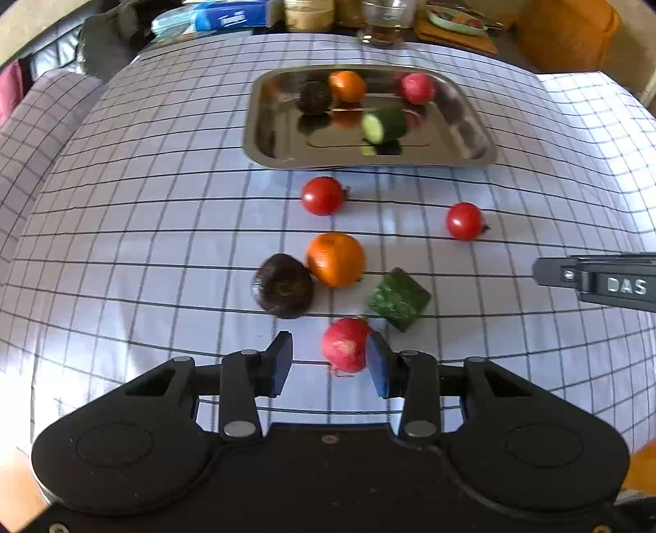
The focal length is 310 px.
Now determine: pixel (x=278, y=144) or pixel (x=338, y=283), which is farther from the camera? pixel (x=278, y=144)
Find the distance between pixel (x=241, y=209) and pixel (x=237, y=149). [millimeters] 83
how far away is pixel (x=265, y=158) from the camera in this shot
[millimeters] 249
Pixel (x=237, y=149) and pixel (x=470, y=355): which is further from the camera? pixel (x=237, y=149)
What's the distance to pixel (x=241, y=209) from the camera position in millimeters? 265
